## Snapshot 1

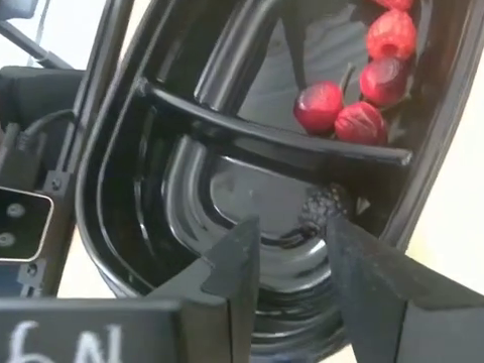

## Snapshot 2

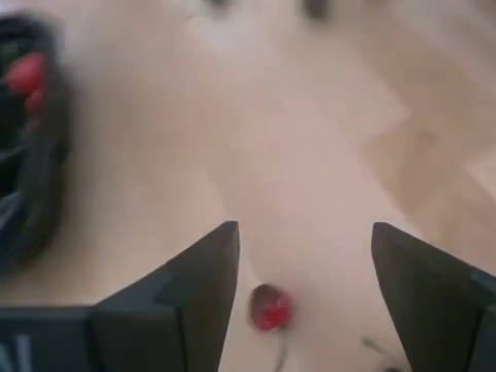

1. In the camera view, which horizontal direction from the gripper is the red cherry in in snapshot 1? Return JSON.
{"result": "right"}
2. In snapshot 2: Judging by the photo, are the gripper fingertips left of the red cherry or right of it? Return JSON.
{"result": "right"}
